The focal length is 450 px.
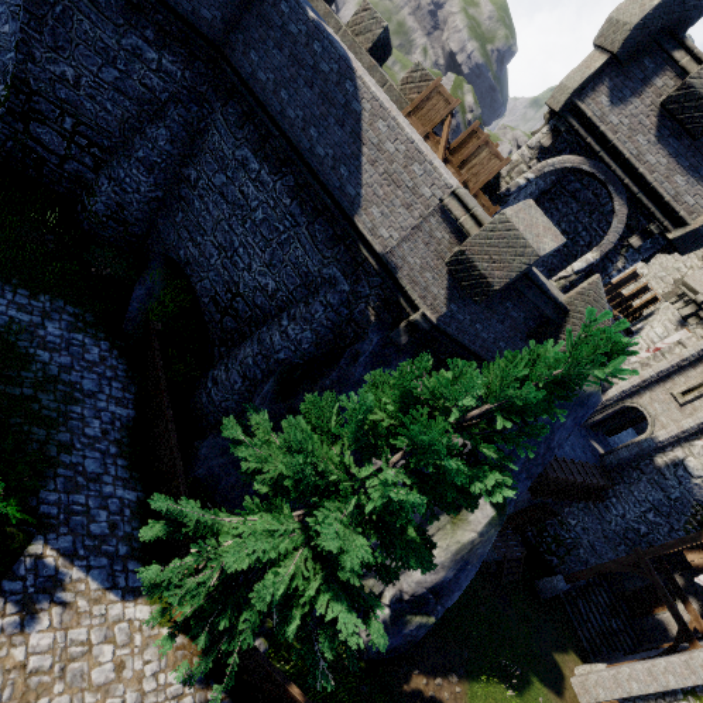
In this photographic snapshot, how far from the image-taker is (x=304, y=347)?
13945mm

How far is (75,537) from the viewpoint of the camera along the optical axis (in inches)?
363

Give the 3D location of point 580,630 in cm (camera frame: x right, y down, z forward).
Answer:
(1215, 1484, 2503)

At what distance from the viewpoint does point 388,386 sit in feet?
29.7

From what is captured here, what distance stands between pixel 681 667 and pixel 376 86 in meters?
24.7

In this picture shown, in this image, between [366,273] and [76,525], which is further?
[366,273]

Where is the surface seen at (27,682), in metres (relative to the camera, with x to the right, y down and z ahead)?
(-5.26, 5.35, 7.10)

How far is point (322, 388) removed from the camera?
1345 cm

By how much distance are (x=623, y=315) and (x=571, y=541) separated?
13065mm

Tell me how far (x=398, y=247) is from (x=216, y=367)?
742 cm

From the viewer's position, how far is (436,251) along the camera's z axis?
11722mm

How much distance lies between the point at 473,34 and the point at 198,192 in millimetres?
84541

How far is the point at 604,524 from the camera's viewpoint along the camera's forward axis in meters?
24.9

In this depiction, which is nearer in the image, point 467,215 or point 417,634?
point 467,215

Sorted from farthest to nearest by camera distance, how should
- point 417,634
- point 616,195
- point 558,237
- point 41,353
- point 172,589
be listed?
point 417,634, point 616,195, point 41,353, point 558,237, point 172,589

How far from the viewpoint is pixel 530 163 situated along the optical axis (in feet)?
47.6

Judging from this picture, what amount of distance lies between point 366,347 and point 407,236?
10.8ft

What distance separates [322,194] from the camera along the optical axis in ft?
42.4

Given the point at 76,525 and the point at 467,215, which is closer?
the point at 76,525

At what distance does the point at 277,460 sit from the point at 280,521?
1.39m

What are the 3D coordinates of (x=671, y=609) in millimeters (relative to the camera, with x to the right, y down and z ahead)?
(13943, 11268, 20779)

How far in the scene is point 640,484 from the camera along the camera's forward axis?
23834mm

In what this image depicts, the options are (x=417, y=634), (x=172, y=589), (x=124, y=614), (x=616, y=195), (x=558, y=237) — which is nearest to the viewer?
(x=172, y=589)
